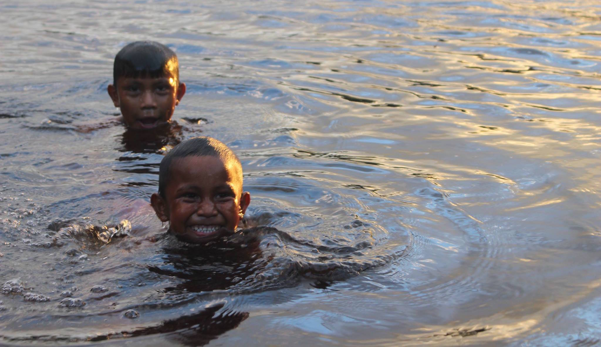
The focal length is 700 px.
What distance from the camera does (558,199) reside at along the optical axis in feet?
14.6

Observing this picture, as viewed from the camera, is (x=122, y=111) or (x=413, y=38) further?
(x=413, y=38)

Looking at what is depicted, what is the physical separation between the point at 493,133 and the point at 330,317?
11.7 ft

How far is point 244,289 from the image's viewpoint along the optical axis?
3.26 m

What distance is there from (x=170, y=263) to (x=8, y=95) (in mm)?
4883

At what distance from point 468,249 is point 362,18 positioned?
916 cm

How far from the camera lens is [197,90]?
8.08m

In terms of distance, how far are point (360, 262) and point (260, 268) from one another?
50cm

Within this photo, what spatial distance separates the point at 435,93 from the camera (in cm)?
760

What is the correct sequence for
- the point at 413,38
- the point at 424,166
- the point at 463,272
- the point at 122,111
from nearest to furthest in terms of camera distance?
the point at 463,272, the point at 424,166, the point at 122,111, the point at 413,38

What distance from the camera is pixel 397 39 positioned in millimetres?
10500

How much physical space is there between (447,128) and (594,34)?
205 inches

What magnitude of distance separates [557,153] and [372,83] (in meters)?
3.13

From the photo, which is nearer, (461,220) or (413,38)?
(461,220)

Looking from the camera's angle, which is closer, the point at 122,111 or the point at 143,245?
the point at 143,245

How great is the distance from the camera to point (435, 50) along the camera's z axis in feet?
31.8

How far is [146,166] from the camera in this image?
554 centimetres

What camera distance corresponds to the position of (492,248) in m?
3.72

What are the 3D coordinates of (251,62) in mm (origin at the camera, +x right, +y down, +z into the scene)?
(-645, -1472, 9312)

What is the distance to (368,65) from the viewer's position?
29.8 ft

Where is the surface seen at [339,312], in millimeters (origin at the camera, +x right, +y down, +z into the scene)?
(167, 604, 3039)

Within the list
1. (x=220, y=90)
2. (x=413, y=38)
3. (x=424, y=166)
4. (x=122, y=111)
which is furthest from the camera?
(x=413, y=38)

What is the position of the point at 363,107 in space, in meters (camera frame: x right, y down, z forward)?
(0.65, -0.68, 7.23)
